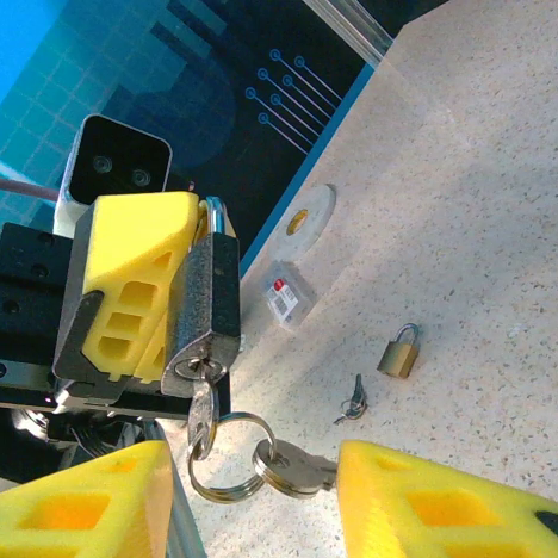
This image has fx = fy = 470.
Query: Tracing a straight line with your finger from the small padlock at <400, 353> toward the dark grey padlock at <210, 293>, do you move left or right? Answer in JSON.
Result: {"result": "left"}
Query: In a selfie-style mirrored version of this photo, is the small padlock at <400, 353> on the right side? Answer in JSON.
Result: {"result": "no"}
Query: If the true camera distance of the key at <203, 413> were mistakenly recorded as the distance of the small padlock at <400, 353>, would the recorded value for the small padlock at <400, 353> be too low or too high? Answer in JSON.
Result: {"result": "too low"}
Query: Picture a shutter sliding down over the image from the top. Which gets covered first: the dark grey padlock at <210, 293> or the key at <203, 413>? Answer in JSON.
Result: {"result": "the dark grey padlock"}
